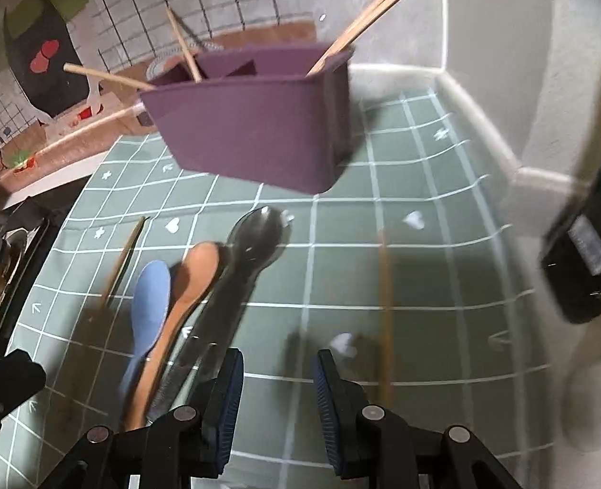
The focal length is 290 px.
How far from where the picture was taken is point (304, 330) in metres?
0.17

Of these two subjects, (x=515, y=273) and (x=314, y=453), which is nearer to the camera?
(x=314, y=453)

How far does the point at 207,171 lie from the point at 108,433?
26.4 cm

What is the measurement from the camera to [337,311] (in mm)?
175

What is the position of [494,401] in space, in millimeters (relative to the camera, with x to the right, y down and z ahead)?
(112, 83, 121)

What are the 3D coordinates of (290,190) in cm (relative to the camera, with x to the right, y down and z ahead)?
(-0.8, -4.6, 24.8)

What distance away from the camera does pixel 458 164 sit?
0.22 meters

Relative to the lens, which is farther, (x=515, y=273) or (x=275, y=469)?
(x=515, y=273)

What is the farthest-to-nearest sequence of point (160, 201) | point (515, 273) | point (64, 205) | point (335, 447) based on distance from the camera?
point (64, 205), point (160, 201), point (515, 273), point (335, 447)

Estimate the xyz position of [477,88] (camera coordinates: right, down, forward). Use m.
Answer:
(0.167, -0.152, 0.211)

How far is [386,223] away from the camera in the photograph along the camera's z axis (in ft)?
0.69

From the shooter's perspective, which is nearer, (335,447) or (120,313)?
(335,447)

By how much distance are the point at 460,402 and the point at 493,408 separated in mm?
22

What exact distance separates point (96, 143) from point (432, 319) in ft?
1.69

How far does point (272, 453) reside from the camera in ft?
0.41

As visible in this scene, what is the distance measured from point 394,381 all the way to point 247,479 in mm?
97

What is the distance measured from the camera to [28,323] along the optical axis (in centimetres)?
19.3

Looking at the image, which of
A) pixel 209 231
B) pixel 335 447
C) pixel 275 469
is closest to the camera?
pixel 335 447

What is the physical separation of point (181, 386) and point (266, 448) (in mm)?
64

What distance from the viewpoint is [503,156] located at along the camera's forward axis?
175 millimetres

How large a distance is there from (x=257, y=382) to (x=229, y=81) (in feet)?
0.64

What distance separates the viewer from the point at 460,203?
7.96 inches

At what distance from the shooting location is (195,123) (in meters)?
0.23
